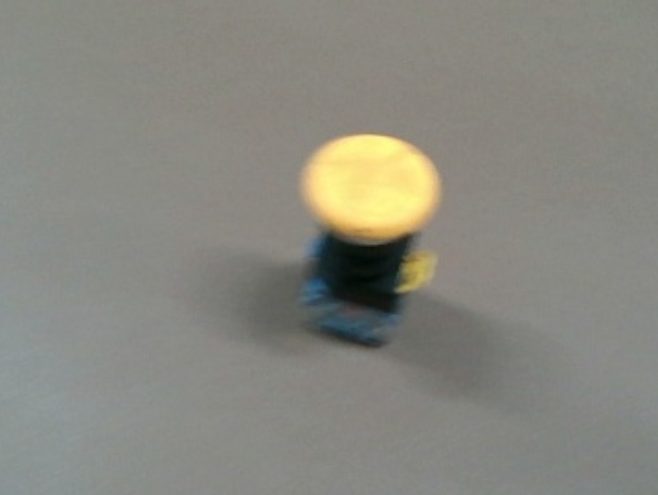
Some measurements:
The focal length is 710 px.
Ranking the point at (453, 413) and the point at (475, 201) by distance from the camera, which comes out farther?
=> The point at (475, 201).
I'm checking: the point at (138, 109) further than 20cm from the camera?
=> Yes.
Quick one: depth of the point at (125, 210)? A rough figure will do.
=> 30cm.
